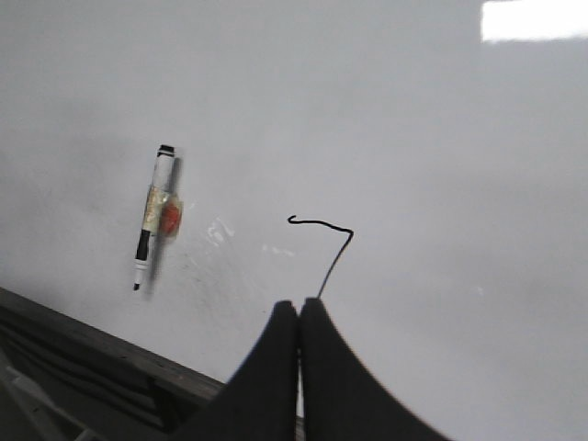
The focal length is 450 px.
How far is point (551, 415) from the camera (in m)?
0.28
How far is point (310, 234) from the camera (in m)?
0.36
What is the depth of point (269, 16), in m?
0.40
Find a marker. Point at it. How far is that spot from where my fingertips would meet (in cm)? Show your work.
Where the fingertips would meet: at (300, 333), depth ≈ 11.7 cm
Marker: at (158, 195), depth ≈ 40.4 cm
Ahead = object depth − fingertip depth = 40.4 − 11.7 = 28.7 cm
Right of the fingertips ≈ -12.6 cm
Down from the fingertips ≈ -4.6 cm
Straight-line distance = √(ahead² + right² + down²) = √(28.7² + (-12.6)² + (-4.6)²) = 31.7 cm
